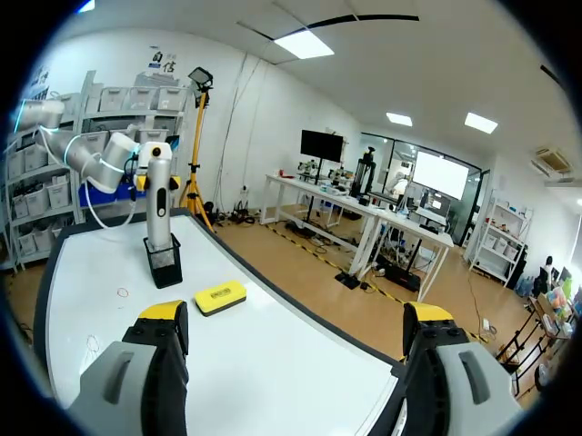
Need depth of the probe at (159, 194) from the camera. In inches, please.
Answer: 11.5 inches
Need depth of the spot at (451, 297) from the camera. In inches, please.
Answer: 67.5 inches
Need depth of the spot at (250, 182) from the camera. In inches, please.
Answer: 118.5 inches
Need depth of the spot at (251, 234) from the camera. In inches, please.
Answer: 95.7 inches
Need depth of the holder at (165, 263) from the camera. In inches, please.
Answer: 13.1 inches
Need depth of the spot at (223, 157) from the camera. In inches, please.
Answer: 97.5 inches
